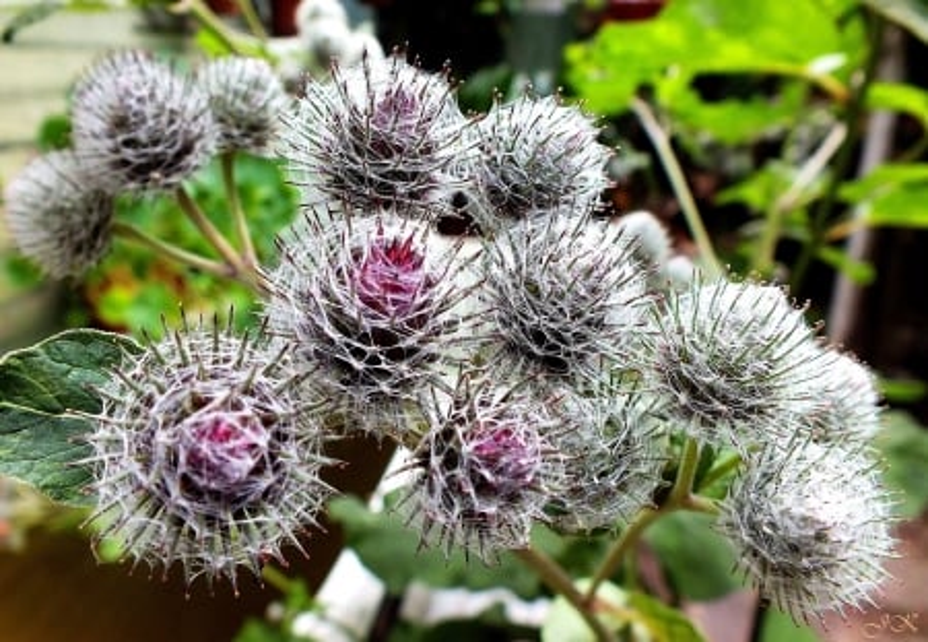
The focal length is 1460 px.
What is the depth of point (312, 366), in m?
0.178
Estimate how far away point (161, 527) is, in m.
0.169
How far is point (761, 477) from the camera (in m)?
0.189
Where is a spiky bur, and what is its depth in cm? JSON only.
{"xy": [207, 455], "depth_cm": 16.6}
